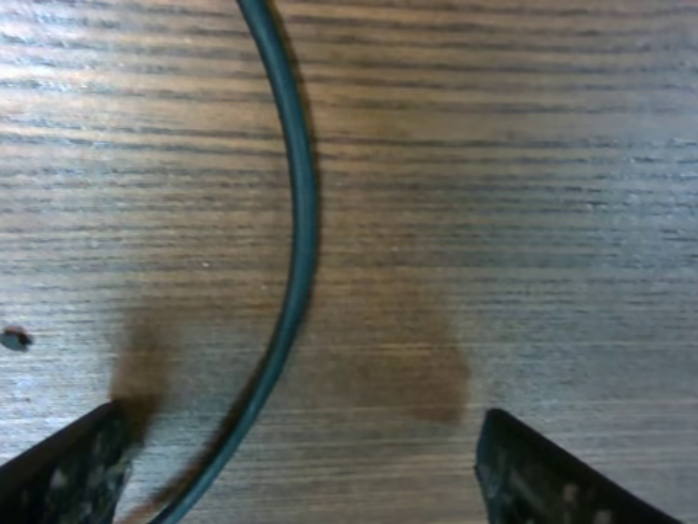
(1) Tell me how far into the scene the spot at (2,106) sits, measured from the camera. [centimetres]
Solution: 7.4
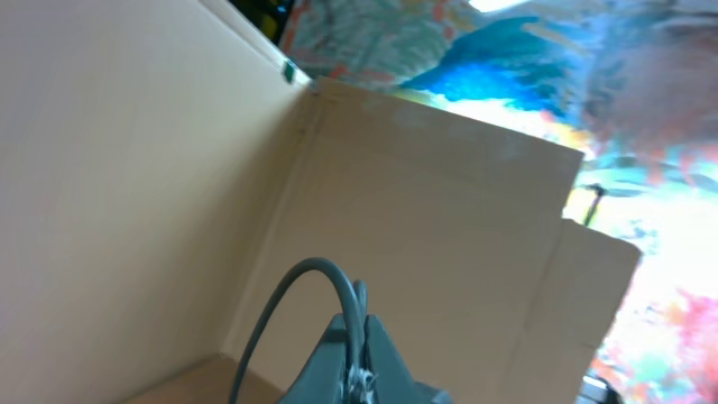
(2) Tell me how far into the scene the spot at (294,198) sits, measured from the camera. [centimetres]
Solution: 95.5
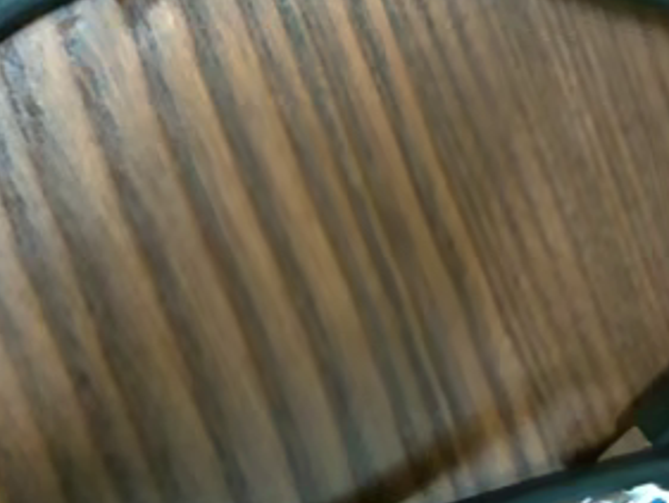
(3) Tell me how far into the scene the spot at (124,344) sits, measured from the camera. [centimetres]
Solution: 10.2
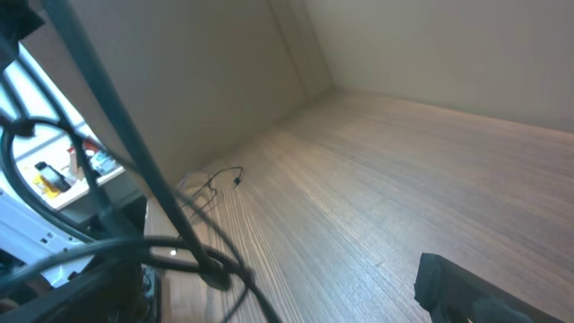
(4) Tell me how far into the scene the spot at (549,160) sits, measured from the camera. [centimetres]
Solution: 43.8
